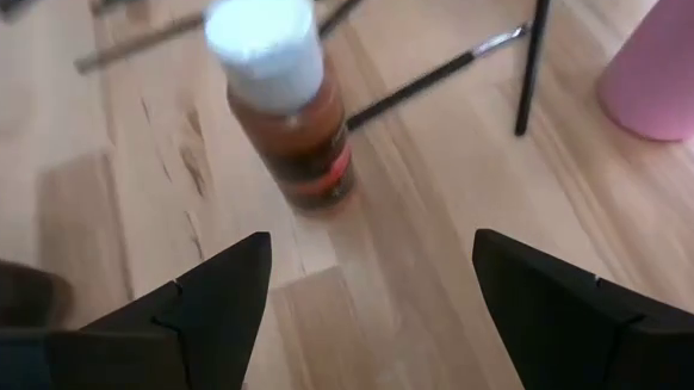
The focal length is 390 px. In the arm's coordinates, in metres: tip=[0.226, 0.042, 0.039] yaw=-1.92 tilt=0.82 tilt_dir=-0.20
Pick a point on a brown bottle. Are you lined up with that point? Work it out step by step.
Brown bottle: at (285, 96)
Where the gripper would land if it went straight down: (388, 280)
Offset right in the image ≈ -0.020 m
Offset up in the image ≈ 0.030 m
Image right, in the arm's axes = (cos(yaw), sin(yaw)) = (cos(-1.92), sin(-1.92)) = (-0.342, -0.940)
Image up, in the arm's axes = (-sin(yaw), cos(yaw)) = (0.940, -0.342)
Move = offset right * image right + offset up * image up = -0.020 * (-0.342, -0.940) + 0.030 * (0.940, -0.342) = (0.035, 0.009) m
New position = tip + move = (0.226, 0.042) + (0.035, 0.009) = (0.261, 0.051) m
Distance to move = sqrt(0.035^2 + 0.009^2) = 0.036 m
Lined up (within 0.02 m)? 0.036 >= 0.02, so no
